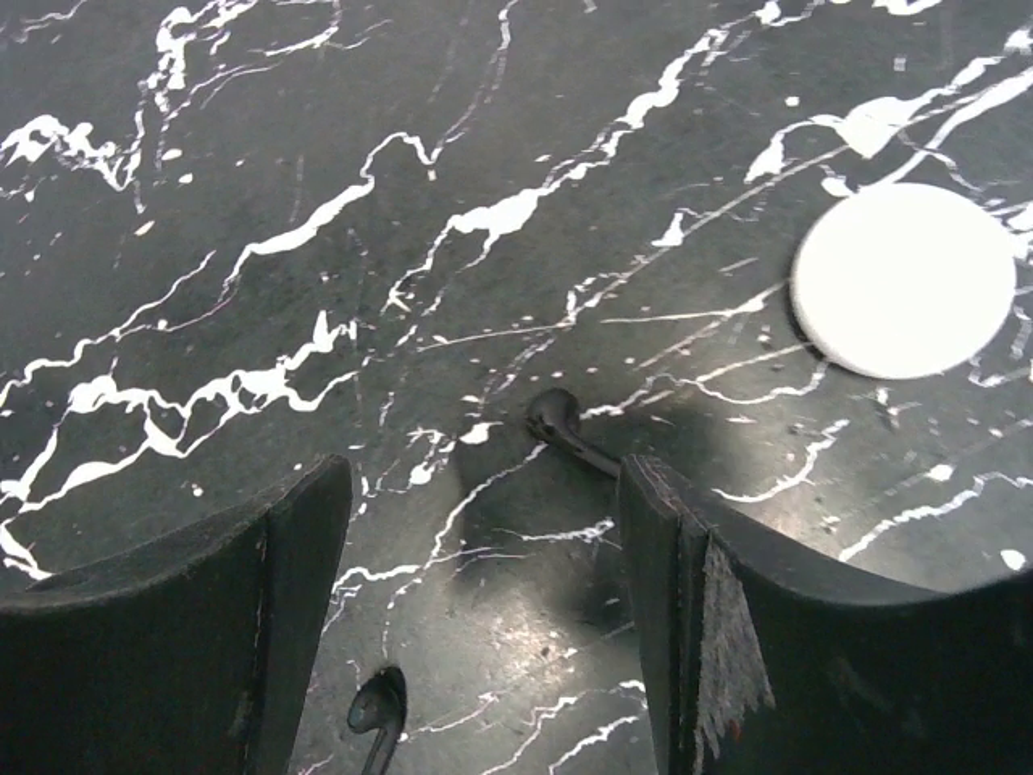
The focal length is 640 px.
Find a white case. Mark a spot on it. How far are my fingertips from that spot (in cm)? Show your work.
Where the fingertips would meet: pixel (483, 465), depth: about 14.9 cm
White case: pixel (903, 278), depth: about 16.0 cm
Forward = object depth - fingertip depth = 16.0 - 14.9 = 1.1 cm
Right of the fingertips: about 10.6 cm
Down from the fingertips: about -4.6 cm
Distance = sqrt(forward^2 + right^2 + down^2) = sqrt(1.1^2 + 10.6^2 + (-4.6)^2) = 11.6 cm
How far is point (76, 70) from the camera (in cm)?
24.3
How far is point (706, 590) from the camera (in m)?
0.09
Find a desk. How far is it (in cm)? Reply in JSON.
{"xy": [244, 162], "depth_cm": 22.2}
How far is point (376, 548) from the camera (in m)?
0.20
